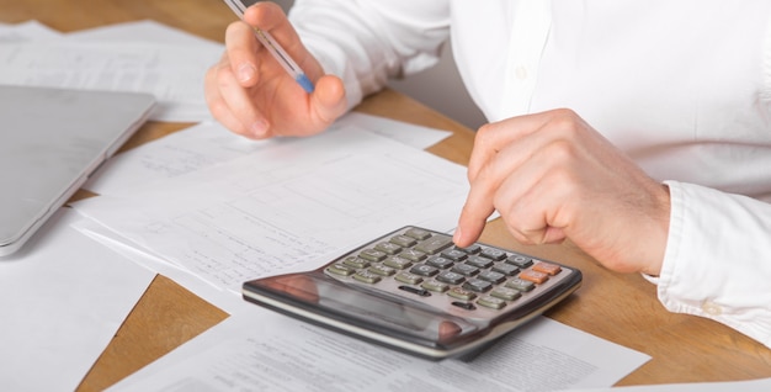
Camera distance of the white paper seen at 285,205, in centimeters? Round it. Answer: 100
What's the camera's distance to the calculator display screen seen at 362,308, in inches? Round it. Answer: 32
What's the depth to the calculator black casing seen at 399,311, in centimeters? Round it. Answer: 80
